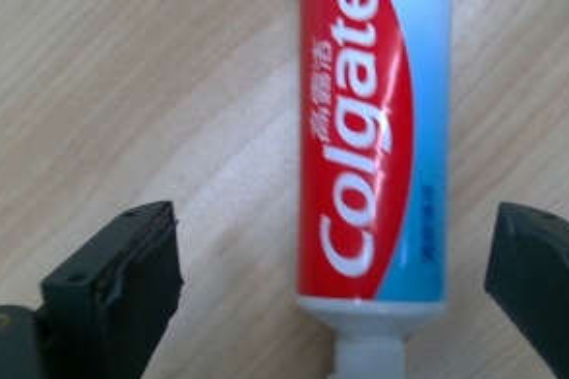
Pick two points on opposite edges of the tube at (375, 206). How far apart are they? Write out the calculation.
True size: about 3.5 cm
Edge pixels: (300, 205), (445, 207)
Apparent size = sqrt((445 - 300)^2 + (207 - 205)^2) = 145 px
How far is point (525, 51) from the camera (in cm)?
13.0
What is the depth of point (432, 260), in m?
0.096
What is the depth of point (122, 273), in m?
0.072
